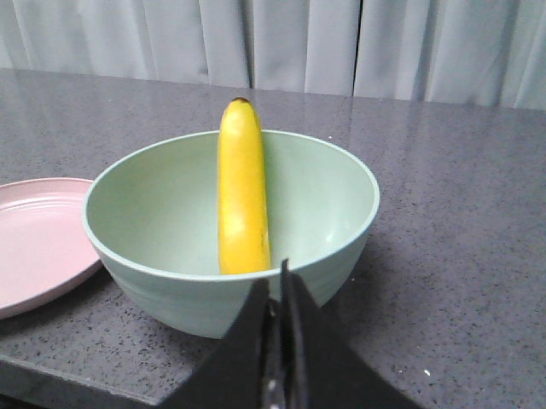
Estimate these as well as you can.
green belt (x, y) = Not visible.
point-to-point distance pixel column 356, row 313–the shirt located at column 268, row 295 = Not in view.
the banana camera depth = 33.0 cm.
